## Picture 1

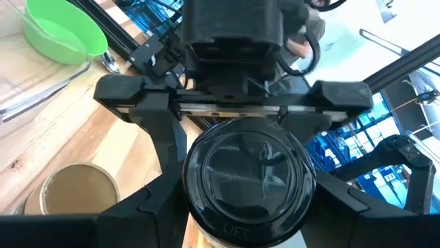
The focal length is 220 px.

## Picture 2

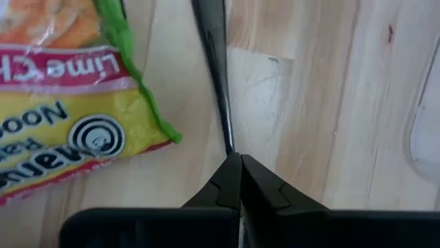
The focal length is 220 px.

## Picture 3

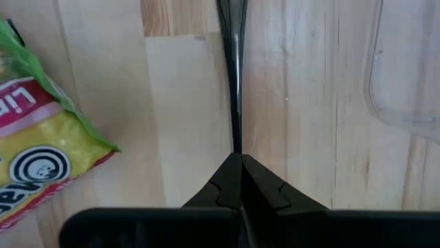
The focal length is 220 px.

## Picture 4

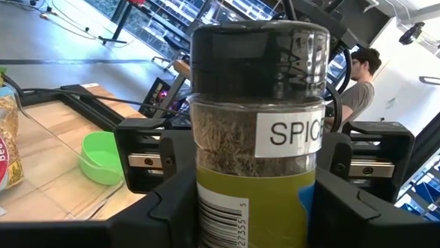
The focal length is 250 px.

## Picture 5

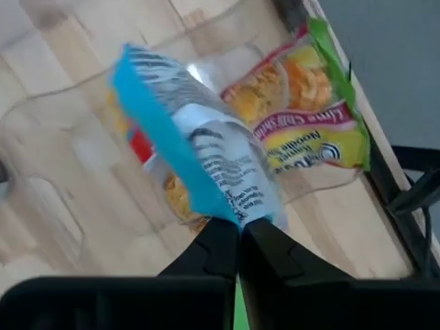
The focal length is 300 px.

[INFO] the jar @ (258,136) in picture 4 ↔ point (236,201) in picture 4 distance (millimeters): 20
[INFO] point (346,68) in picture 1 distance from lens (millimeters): 3681
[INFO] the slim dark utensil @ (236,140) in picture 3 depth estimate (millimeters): 136
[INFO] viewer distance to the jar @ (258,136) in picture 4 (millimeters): 67
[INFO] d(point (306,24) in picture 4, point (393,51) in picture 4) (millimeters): 4595
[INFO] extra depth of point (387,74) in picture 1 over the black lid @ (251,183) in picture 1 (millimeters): 436
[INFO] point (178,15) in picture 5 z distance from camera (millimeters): 315
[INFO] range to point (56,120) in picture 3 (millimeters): 109
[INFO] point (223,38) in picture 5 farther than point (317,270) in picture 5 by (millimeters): 263
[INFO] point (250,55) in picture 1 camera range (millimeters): 128
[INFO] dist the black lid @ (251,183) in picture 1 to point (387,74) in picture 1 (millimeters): 590
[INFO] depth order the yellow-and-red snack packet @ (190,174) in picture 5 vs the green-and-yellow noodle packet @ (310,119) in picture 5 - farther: green-and-yellow noodle packet
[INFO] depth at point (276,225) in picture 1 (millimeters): 68
